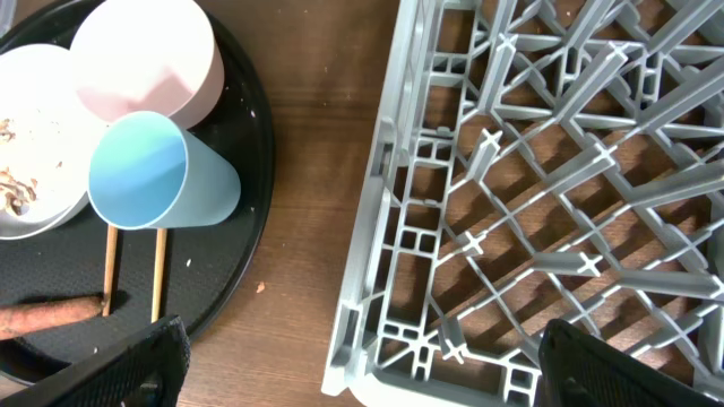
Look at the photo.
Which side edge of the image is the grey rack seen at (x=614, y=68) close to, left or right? Right.
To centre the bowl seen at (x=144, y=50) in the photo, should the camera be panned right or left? Left.
